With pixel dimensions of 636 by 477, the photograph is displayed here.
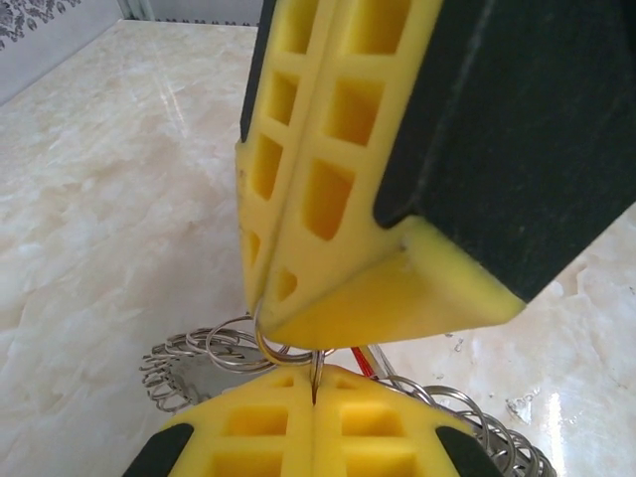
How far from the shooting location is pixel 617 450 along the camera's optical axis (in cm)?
20.3

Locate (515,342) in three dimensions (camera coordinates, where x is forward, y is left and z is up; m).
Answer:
(0.244, -0.128, -0.063)

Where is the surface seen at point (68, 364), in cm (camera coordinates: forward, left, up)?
(25.9, 16.3, -8.2)

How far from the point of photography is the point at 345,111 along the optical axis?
0.173ft

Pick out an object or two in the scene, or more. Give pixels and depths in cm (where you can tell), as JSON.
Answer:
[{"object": "keyring", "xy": [194, 369]}, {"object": "bench", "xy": [90, 220], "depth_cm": 34.4}]

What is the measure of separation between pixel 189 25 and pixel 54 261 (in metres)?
0.453

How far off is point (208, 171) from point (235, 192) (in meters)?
0.043

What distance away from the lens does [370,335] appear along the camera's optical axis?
0.205 ft

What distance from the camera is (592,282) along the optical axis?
0.265m

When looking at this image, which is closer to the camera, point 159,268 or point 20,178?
point 159,268

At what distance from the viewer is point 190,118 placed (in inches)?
17.09

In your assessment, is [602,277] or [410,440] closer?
[410,440]

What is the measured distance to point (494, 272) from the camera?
5.1cm

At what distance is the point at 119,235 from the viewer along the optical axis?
0.330 meters

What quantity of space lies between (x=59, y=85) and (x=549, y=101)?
619 mm

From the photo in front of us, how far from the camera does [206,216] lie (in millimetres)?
335

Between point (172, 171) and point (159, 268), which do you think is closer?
point (159, 268)

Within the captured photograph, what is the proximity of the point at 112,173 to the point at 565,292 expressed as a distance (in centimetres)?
40.1
